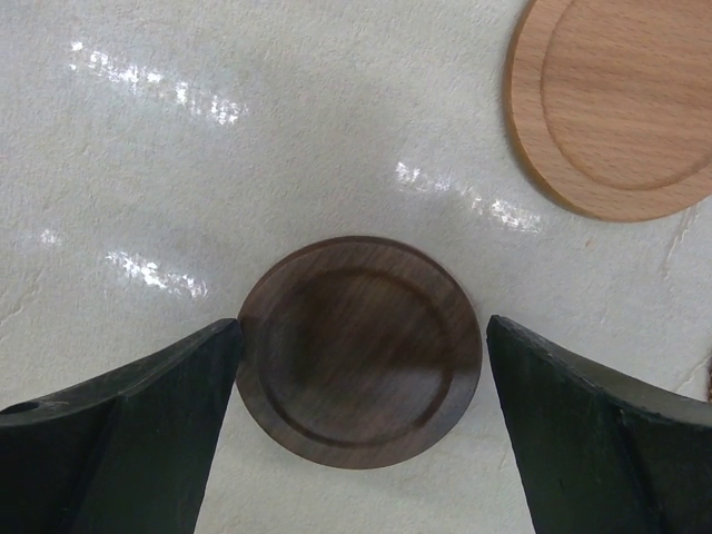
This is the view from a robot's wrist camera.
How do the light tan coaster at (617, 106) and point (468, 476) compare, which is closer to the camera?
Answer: The light tan coaster at (617, 106).
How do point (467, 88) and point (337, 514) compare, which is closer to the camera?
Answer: Point (467, 88).
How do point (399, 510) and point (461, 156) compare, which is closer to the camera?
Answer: Point (461, 156).
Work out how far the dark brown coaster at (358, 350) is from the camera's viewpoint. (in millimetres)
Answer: Approx. 156 millimeters.
